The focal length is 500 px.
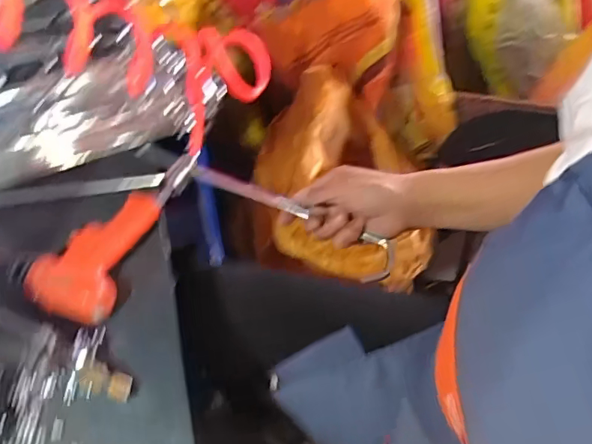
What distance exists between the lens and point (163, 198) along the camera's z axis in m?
0.526

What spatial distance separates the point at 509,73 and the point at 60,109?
0.988 metres

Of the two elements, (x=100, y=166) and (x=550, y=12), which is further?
(x=550, y=12)

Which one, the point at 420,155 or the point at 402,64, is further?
the point at 420,155

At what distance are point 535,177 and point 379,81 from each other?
2.025 feet

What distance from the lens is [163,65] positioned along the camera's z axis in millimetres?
680

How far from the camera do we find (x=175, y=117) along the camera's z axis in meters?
0.624

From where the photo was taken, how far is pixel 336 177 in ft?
1.620

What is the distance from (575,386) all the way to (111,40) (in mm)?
710

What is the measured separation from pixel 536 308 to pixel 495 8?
3.250 ft

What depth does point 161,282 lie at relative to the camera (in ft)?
1.635

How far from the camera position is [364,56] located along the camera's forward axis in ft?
3.151

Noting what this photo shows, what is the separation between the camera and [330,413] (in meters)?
0.517

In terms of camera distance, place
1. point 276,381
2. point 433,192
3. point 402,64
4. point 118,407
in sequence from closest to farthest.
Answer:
point 118,407 → point 433,192 → point 276,381 → point 402,64

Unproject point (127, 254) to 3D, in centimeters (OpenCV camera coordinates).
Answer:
(-17.3, 3.5, 50.0)

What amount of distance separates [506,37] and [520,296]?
960mm

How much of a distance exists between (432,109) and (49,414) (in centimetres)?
90.0

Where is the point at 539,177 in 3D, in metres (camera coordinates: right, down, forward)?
(0.211, -0.037, 0.452)

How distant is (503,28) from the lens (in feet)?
3.513

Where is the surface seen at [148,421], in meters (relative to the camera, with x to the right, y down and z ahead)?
(-0.129, 0.174, 0.412)

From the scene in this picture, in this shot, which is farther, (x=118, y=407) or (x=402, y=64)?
(x=402, y=64)

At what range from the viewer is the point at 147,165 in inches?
22.93

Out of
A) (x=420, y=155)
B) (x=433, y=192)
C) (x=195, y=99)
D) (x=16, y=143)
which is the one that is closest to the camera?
(x=433, y=192)
